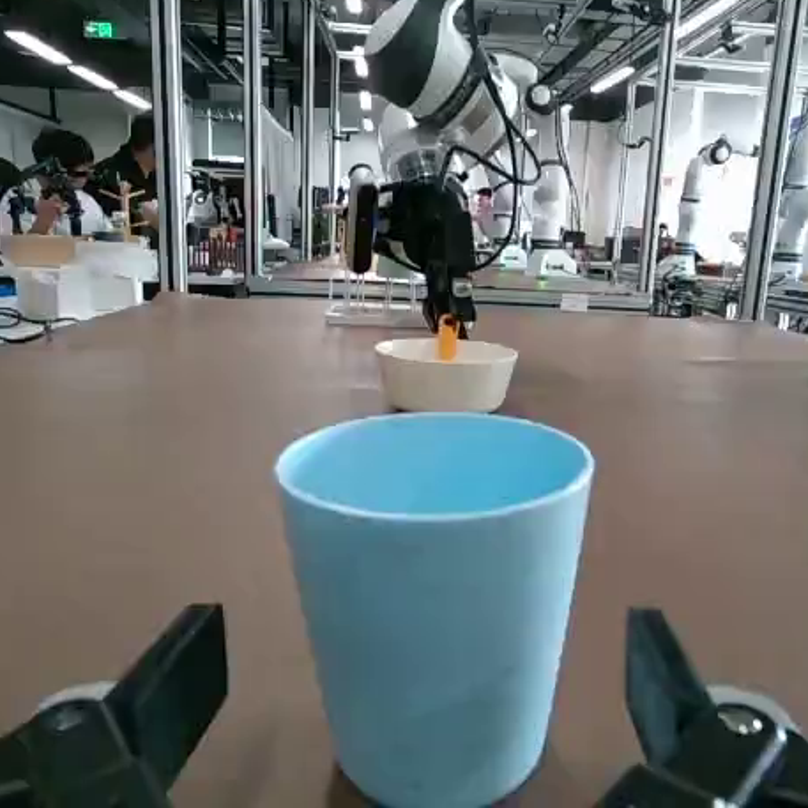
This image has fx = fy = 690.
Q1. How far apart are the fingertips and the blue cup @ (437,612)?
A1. The blue cup @ (437,612) is located 0.4 in from the end effector's fingertips.

